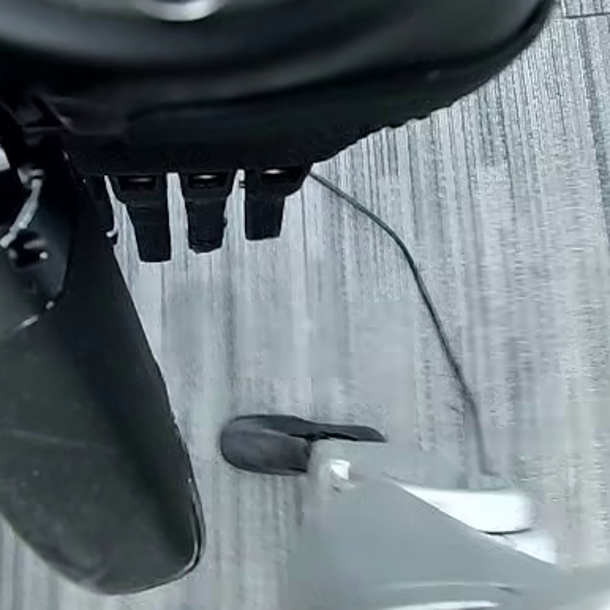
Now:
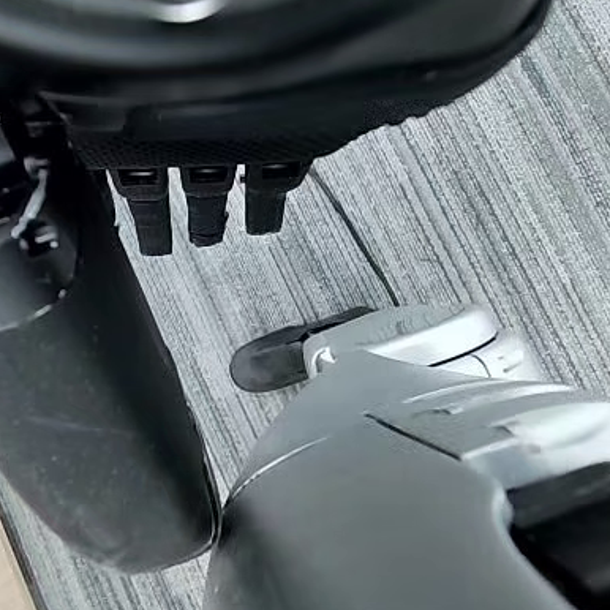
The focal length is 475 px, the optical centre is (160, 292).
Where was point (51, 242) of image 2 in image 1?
moved
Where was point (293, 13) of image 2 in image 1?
on the gripper
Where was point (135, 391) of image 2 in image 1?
on the gripper
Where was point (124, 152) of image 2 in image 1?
on the gripper
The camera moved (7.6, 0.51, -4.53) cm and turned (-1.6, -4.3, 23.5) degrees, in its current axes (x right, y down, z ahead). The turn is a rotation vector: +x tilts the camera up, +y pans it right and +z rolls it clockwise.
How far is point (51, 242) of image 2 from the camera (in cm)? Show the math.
In image 1: it moved, so can't triangulate
Depth by eye ≈ 5.7 cm
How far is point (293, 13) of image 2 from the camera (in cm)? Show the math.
In image 1: it moves with the camera, so can't triangulate
Depth by eye ≈ 4.4 cm
